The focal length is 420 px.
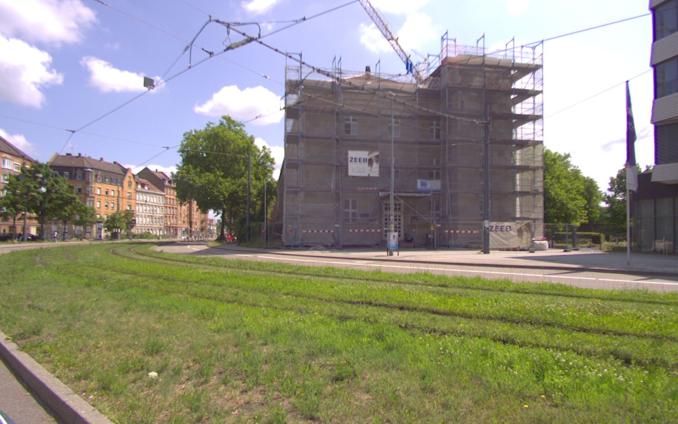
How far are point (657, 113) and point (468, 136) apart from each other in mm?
12357

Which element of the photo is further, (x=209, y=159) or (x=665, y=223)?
(x=209, y=159)

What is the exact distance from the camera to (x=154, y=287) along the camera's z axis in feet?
35.1

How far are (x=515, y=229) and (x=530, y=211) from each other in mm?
5641

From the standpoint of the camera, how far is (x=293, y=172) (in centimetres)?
3153

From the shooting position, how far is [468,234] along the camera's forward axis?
93.7 feet

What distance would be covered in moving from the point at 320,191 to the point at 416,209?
8.43m

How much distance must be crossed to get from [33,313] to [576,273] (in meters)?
15.3

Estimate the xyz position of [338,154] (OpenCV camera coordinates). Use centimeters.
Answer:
(-2, -440, 3368)

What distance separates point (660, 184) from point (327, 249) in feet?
77.1

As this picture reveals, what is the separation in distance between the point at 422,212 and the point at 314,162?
9876 millimetres

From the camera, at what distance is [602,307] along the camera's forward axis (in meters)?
7.65

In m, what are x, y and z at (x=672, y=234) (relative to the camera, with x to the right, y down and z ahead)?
(22.80, 1.52, 28.49)

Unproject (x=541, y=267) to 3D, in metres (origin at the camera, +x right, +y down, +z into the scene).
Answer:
(7.54, 2.00, 15.52)

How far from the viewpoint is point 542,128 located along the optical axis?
33610mm

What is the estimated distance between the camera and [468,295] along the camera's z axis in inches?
370

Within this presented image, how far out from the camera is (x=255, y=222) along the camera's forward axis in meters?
42.4

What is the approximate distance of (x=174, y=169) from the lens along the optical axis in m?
53.0

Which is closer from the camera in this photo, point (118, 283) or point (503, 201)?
point (118, 283)

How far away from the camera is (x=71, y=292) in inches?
377

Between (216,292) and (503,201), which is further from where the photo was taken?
(503,201)

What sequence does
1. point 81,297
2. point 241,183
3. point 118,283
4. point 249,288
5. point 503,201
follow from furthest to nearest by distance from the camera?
point 241,183, point 503,201, point 118,283, point 249,288, point 81,297

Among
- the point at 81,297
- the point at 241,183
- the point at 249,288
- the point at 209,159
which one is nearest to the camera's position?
the point at 81,297
